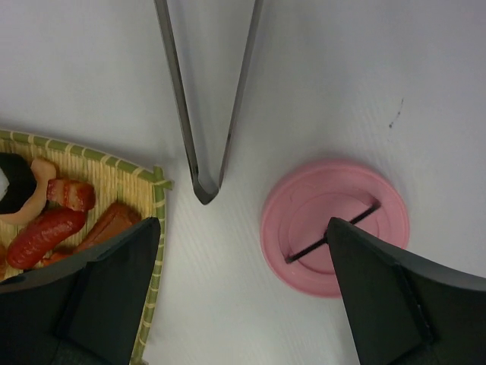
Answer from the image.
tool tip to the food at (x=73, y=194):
172 millimeters
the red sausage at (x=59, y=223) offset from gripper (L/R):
158 millimeters to the left
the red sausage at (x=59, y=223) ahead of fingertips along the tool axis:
57 millimeters
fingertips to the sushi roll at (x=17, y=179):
200 millimeters
